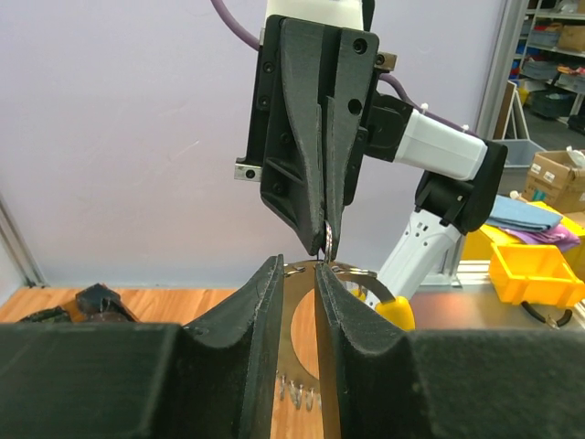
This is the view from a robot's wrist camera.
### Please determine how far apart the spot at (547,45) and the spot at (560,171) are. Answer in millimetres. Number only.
4422

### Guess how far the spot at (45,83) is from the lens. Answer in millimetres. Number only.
658

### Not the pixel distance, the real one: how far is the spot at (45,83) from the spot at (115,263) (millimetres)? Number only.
417

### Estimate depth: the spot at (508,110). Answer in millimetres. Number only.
3293

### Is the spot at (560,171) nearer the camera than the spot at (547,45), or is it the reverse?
spot at (560,171)

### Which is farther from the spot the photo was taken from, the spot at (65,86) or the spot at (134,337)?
spot at (65,86)

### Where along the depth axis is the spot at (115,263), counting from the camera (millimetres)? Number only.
866

